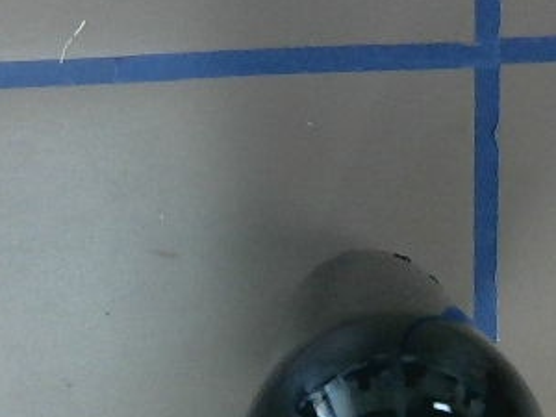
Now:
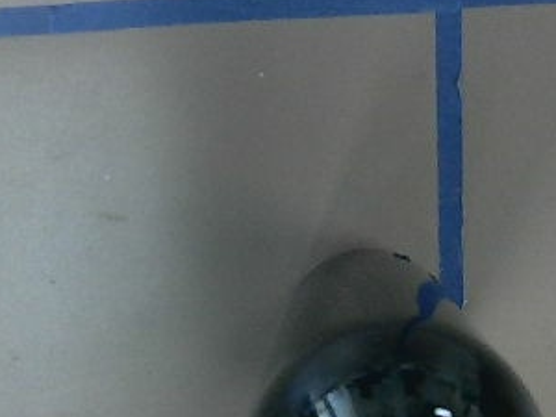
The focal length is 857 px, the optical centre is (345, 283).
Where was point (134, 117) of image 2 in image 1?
[189, 161]
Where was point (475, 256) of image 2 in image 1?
[508, 298]
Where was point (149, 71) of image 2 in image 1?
[204, 118]
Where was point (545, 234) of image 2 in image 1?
out of view
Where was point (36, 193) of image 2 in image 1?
[94, 230]
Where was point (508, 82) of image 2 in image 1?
[543, 133]
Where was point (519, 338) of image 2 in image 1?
[549, 377]
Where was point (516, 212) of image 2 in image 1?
[548, 256]
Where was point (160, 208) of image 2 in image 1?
[210, 246]
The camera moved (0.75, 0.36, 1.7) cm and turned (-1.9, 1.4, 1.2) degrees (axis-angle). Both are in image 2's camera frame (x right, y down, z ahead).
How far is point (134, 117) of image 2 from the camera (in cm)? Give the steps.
Same point in image 1: (189, 161)
Lens distortion: small
Corrected for the turn = (189, 161) rotated by (1.9, -1.4, -1.2) degrees = (164, 135)
Parallax in x = 164 − 134 = 30 px
Pixels from centre = 164 − 345 = -181 px
Depth = (focal length × move right − pixels from centre × move ahead) ÷ parallax = (857 × 0.75 − (-181) × 1.7) ÷ 30 = (642.75 − (-307.7)) ÷ 30 = 950.45 ÷ 30 = 31.7 cm
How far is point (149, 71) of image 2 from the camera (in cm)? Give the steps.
Same point in image 1: (204, 118)
Lens distortion: small
Corrected for the turn = (204, 118) rotated by (1.9, -1.4, -1.2) degrees = (178, 91)
Parallax in x = 178 − 149 = 29 px
Pixels from centre = 178 − 345 = -167 px
Depth = (focal length × move right − pixels from centre × move ahead) ÷ parallax = (857 × 0.75 − (-167) × 1.7) ÷ 29 = (642.75 − (-283.9)) ÷ 29 = 926.65 ÷ 29 = 32.0 cm
